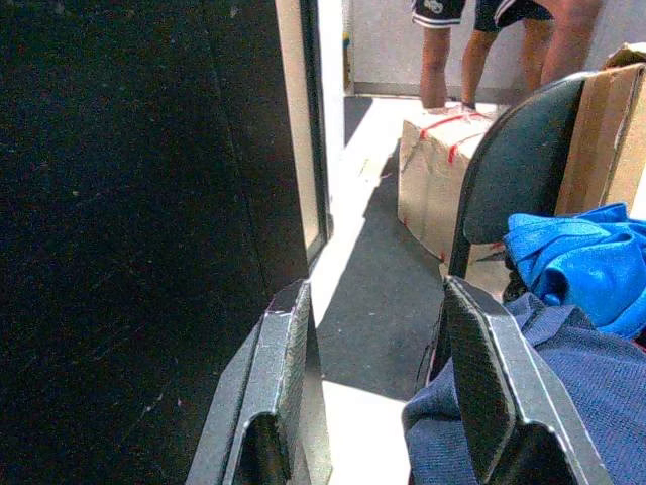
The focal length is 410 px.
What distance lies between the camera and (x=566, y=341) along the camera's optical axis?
21.6 cm

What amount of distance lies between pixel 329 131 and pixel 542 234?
35.70 inches

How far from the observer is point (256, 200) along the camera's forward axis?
306mm

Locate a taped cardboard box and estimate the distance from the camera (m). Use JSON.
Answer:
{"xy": [438, 173], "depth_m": 1.056}

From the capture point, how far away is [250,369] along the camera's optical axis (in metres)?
0.075

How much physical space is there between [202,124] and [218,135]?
19 millimetres

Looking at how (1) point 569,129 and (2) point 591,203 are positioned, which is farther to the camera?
(1) point 569,129

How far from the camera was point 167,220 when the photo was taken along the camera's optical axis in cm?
20.1

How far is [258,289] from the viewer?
0.317 metres

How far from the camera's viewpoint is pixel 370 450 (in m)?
0.815

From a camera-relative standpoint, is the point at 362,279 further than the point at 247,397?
Yes

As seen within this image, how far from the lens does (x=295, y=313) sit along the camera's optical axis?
88 mm

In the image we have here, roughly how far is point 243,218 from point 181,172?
0.081 m

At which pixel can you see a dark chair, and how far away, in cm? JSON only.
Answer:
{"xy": [514, 163], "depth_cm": 43.0}

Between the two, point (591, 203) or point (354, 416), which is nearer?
point (591, 203)

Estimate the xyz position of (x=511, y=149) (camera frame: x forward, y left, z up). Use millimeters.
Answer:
(426, -191, 98)

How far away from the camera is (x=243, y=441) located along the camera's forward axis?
6.4 centimetres

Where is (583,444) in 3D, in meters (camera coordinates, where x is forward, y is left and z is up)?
(0.062, -0.039, -0.030)

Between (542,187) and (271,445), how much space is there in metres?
0.449
